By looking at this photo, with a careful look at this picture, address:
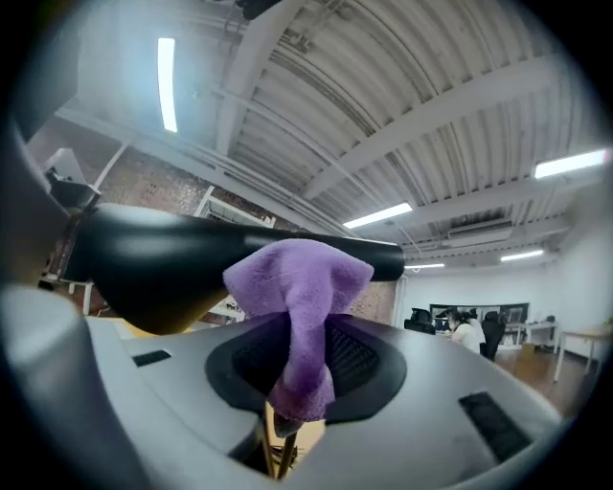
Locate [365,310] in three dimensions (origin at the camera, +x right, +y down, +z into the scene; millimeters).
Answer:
(1600, 1965, 3644)

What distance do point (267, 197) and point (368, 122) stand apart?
80.95 inches

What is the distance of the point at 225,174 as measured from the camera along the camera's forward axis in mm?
2250

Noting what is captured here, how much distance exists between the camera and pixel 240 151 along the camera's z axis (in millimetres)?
2122

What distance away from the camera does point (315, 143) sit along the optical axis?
69.76 inches

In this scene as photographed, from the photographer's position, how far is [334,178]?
191.0 cm

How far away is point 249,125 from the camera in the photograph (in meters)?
1.643

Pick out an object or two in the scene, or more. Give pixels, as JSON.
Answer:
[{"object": "purple cloth", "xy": [299, 278]}]

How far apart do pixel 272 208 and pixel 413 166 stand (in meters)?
2.436

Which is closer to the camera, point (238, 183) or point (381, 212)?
point (381, 212)

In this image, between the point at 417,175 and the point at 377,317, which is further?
the point at 377,317

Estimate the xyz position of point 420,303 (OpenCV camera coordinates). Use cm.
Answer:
(335.2, 188.4, 342.5)

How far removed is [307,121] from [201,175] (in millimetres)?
1947

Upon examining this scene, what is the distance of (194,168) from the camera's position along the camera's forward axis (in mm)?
1950

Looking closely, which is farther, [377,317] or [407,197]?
[377,317]

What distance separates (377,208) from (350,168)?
129.3 cm

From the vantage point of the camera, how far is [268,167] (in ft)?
7.820

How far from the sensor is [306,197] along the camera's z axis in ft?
8.366
